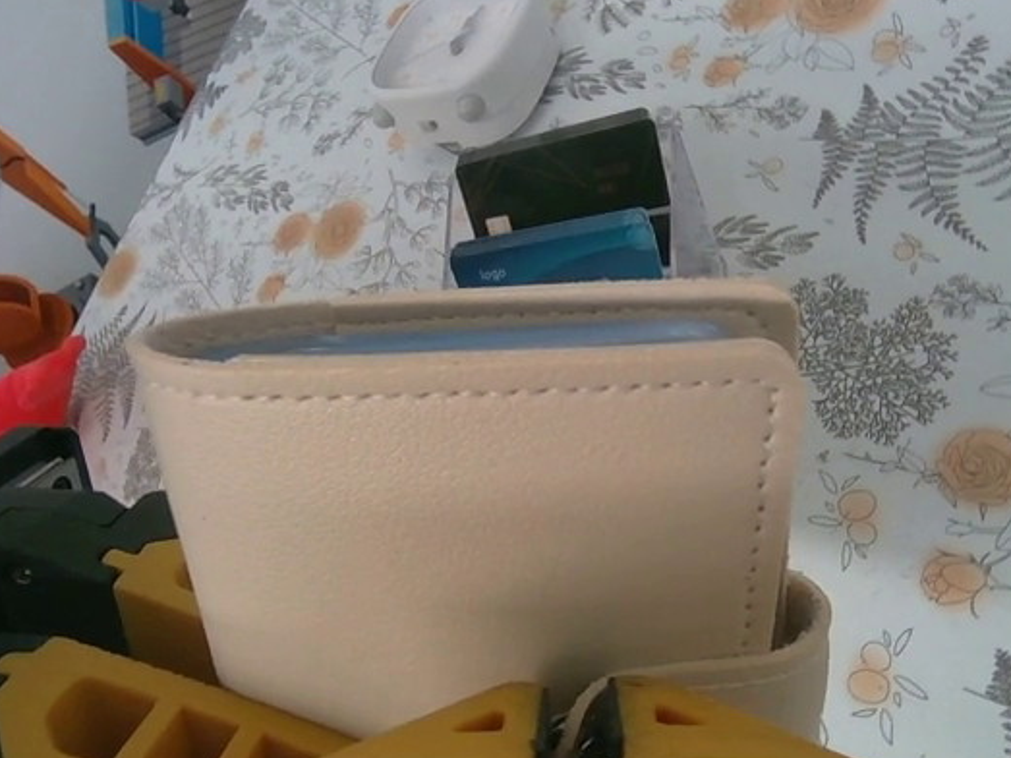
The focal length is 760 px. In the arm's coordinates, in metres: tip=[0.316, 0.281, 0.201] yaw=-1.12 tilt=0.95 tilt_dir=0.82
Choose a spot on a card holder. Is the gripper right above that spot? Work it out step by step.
Card holder: pixel (416, 530)
Going straight down, the gripper lands at: (836, 743)
Gap right in the picture ≈ -0.008 m
Gap up in the picture ≈ 0.018 m
Picture right, in the arm's axes = (cos(yaw), sin(yaw)) = (cos(-1.12), sin(-1.12)) = (0.436, -0.900)
Picture up, in the arm's axes = (-sin(yaw), cos(yaw)) = (0.900, 0.436)
Move = gap right × picture right + gap up × picture up = -0.008 × (0.436, -0.900) + 0.018 × (0.900, 0.436) = (0.013, 0.015) m
Target = tip + move = (0.316, 0.281) + (0.013, 0.015) = (0.329, 0.296) m
Length of the move = √(0.013² + 0.015²) = 0.01985 m
Lined up (within 0.02 m)? 0.01985 < 0.02, so yes
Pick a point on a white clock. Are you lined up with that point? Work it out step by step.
White clock: pixel (468, 57)
Going straight down, the gripper lands at: (836, 743)
Gap right in the picture ≈ -0.134 m
Gap up in the picture ≈ 0.336 m
Picture right, in the arm's axes = (cos(yaw), sin(yaw)) = (cos(-1.12), sin(-1.12)) = (0.436, -0.900)
Picture up, in the arm's axes = (-sin(yaw), cos(yaw)) = (0.900, 0.436)
Move = gap right × picture right + gap up × picture up = -0.134 × (0.436, -0.900) + 0.336 × (0.900, 0.436) = (0.244, 0.267) m
Target = tip + move = (0.316, 0.281) + (0.244, 0.267) = (0.560, 0.548) m
Length of the move = √(0.244² + 0.267²) = 0.362 m
Lined up (within 0.02 m)? 0.362 ≥ 0.02, so no
